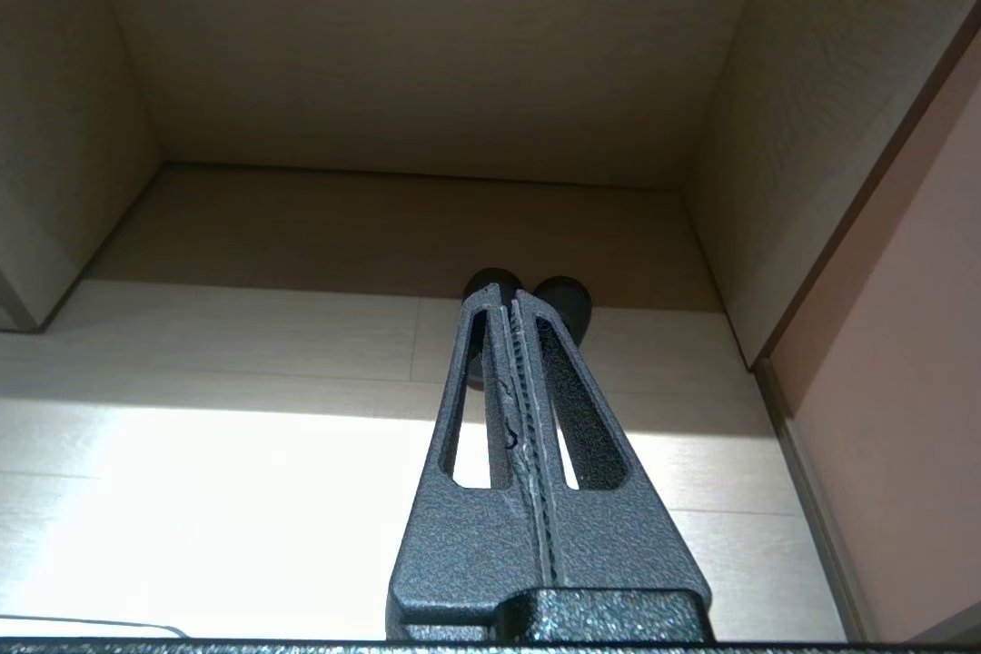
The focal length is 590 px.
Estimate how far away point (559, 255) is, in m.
1.128
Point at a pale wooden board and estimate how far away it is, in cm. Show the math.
Pixel: (535, 89)
Edges: (145, 94), (710, 94)
Span in pixels = 710 − 145 = 565 px
Actual span ≈ 112.5 cm
Depth = focal length × actual span ÷ span in pixels = 590 × 112.5 ÷ 565 = 117.5 cm
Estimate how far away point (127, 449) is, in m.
0.816
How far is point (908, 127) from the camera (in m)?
0.630
